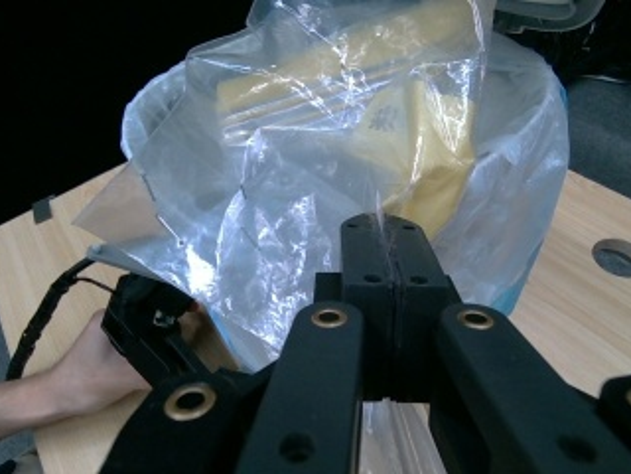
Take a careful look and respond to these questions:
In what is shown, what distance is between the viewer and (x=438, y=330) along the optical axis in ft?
0.247

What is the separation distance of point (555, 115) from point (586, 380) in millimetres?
251

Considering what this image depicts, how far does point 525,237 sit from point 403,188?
11.4 cm

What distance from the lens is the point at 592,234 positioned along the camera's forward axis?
42.6cm

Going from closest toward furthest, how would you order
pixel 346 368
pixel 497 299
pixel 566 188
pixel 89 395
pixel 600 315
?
pixel 346 368 → pixel 497 299 → pixel 89 395 → pixel 600 315 → pixel 566 188

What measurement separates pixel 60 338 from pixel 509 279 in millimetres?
428

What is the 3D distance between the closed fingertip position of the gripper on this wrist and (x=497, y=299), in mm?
163

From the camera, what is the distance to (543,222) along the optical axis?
0.218 m

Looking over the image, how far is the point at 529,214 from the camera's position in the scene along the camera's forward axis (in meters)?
0.208

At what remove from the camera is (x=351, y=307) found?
0.077m

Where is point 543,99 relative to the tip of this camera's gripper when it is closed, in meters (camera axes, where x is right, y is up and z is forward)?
(0.088, 0.071, 0.077)

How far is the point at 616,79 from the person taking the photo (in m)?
1.636

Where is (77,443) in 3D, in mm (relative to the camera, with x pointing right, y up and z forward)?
(-198, -172, 367)

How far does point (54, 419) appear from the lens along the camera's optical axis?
349mm

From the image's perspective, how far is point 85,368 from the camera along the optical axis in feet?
1.125

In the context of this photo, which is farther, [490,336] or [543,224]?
[543,224]

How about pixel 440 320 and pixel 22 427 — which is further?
pixel 22 427

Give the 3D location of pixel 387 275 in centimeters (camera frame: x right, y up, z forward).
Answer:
(1.5, -0.8, 8.7)

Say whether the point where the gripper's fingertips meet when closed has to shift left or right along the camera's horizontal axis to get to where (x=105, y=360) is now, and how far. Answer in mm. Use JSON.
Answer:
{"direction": "left", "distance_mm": 179}

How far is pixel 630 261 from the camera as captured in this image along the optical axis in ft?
1.311

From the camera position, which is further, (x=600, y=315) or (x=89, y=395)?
(x=600, y=315)

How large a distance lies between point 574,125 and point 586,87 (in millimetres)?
269

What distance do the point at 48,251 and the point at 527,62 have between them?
54.4 centimetres

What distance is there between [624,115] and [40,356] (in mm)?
1858

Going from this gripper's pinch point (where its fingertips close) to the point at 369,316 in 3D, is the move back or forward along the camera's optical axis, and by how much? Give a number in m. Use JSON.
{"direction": "back", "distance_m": 0.029}

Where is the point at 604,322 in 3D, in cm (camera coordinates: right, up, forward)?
(25.6, -7.6, 36.2)

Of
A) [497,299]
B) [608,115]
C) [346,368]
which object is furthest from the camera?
[608,115]
